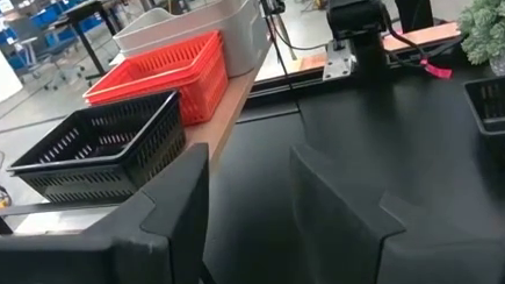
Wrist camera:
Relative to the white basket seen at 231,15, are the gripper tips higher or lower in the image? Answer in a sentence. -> The gripper tips are lower in the image.
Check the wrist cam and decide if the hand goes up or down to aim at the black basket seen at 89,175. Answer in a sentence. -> Shift down, then it points at the black basket seen at 89,175.
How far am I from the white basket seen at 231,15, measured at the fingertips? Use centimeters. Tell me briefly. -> My estimate: 37.9 cm.
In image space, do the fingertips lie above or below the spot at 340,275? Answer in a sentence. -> The fingertips appear above the spot at 340,275 in the picture.
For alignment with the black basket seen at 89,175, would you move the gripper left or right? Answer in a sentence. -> That's left.
